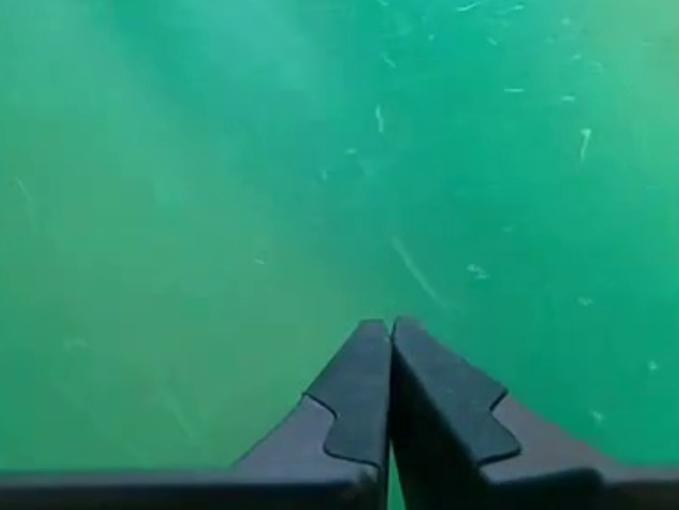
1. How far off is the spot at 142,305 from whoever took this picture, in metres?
0.145
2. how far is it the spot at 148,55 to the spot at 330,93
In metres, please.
0.061
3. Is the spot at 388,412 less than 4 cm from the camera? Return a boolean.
False
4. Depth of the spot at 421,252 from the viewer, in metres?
0.137
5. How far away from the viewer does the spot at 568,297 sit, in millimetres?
127
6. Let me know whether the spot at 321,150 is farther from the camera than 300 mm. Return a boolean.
False
